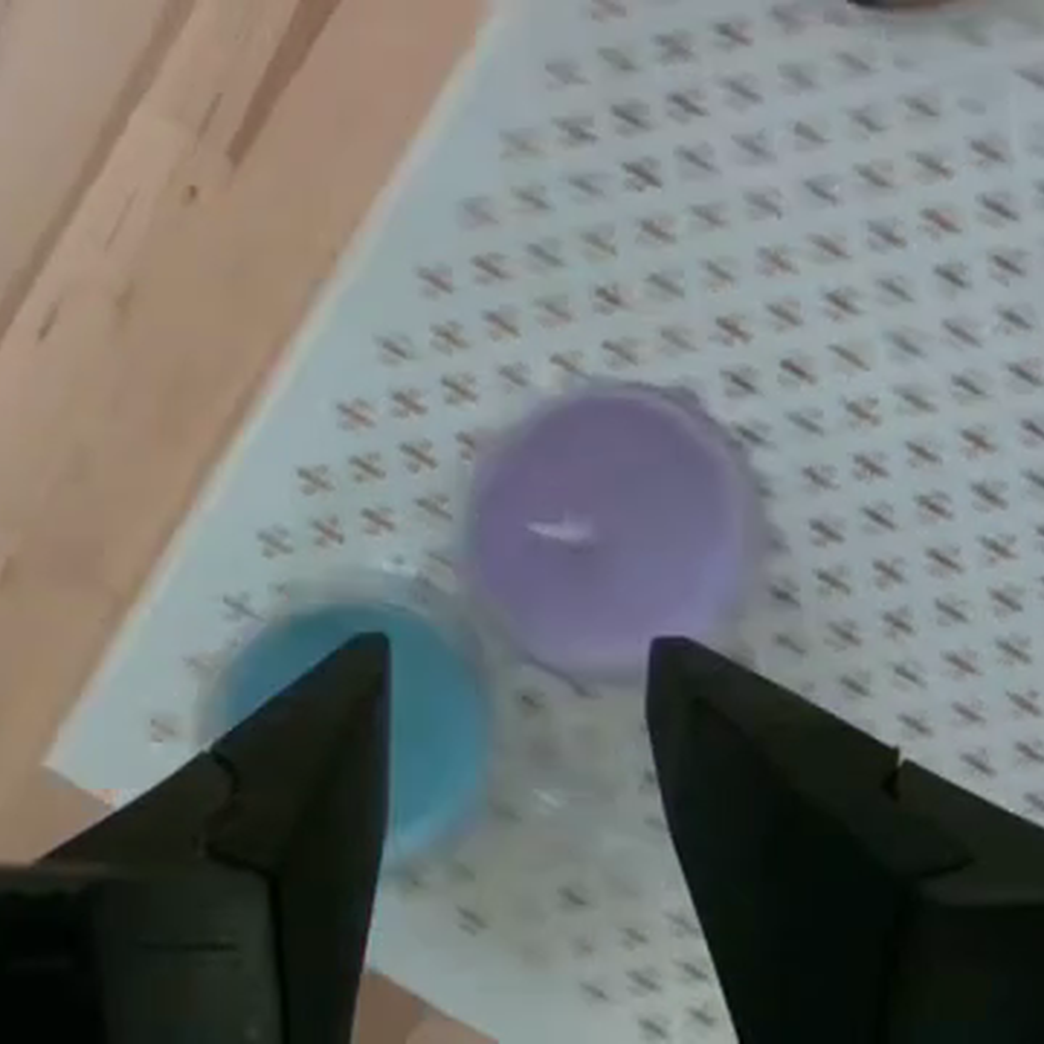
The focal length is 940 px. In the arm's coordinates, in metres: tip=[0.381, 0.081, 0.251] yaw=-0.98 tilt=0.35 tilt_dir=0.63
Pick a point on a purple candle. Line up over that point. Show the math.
Purple candle: at (613, 555)
Going straight down, the gripper lands at: (501, 637)
Error right in the image ≈ 0.019 m
Error up in the image ≈ 0.015 m
Image right, in the arm's axes = (cos(yaw), sin(yaw)) = (cos(-0.98), sin(-0.98)) = (0.557, -0.830)
Image up, in the arm's axes = (-sin(yaw), cos(yaw)) = (0.830, 0.557)
Move = error right · image right + error up · image up = 0.019 · (0.557, -0.830) + 0.015 · (0.830, 0.557) = (0.023, -0.007) m
Target = tip + move = (0.381, 0.081) + (0.023, -0.007) = (0.404, 0.074) m
Length of the move = √(0.023² + (-0.007)²) = 0.024 m
Lined up before the move (within 0.02 m)? 0.024 ≥ 0.02, so no
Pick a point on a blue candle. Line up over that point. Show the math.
Blue candle: at (439, 729)
Going straight down, the gripper lands at: (501, 637)
Error right in the image ≈ -0.011 m
Error up in the image ≈ -0.017 m
Image right, in the arm's axes = (cos(yaw), sin(yaw)) = (cos(-0.98), sin(-0.98)) = (0.557, -0.830)
Image up, in the arm's axes = (-sin(yaw), cos(yaw)) = (0.830, 0.557)
Move = error right · image right + error up · image up = -0.011 · (0.557, -0.830) + (-0.017) · (0.830, 0.557) = (-0.020, 0.000) m
Target = tip + move = (0.381, 0.081) + (-0.020, 0.000) = (0.361, 0.081) m
Length of the move = √((-0.020)² + 0.000²) = 0.02000 m
Lined up before the move (within 0.02 m)? 0.02000 ≥ 0.02, so no
